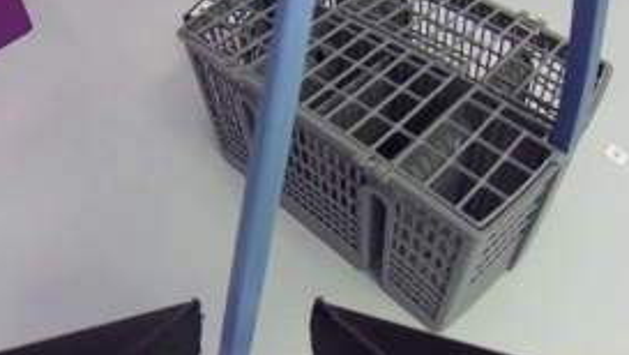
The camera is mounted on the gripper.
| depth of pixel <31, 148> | 17 inches |
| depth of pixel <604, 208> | 13 inches |
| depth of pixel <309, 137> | 10 inches |
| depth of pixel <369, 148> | 9 inches |
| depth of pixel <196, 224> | 14 inches |
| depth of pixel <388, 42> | 11 inches |
